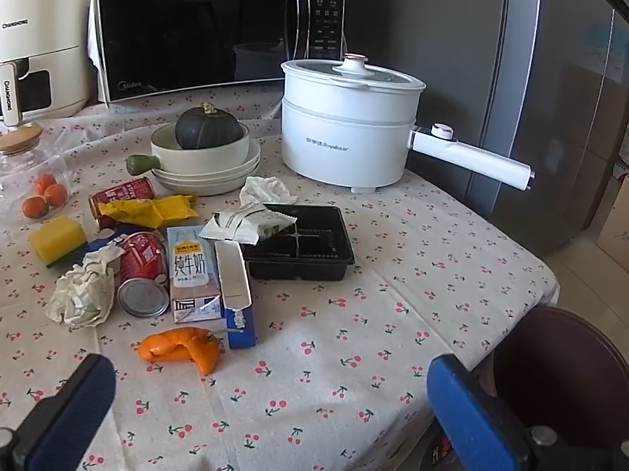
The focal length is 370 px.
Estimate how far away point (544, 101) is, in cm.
48.9
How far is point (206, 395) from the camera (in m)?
0.288
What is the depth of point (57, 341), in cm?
31.8
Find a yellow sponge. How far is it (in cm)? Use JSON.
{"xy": [60, 234], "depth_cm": 37.8}
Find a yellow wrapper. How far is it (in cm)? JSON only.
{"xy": [157, 212], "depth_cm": 42.4}
